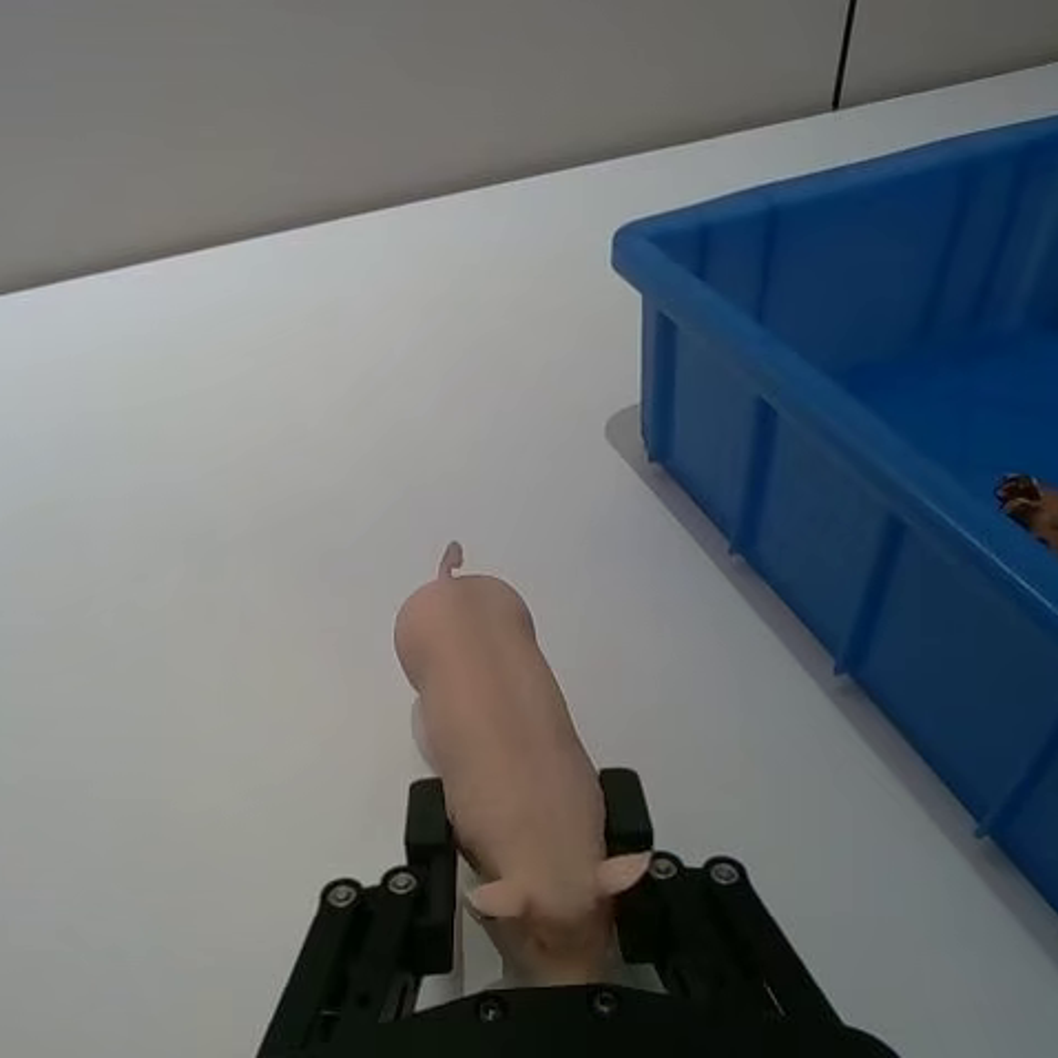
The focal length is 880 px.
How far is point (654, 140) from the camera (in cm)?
47.1
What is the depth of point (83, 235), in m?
0.398
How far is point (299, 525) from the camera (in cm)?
25.7
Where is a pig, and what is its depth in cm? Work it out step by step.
Location: (492, 724)
Opposite edges: (417, 590), (603, 972)
Apparent span = √((603 - 417)² + (972 - 590)²) = 425 px
Real span ≈ 7.6 cm
Distance from the camera = focal length × real span / apparent span = 880 × 7.6 / 425 = 15.7 cm
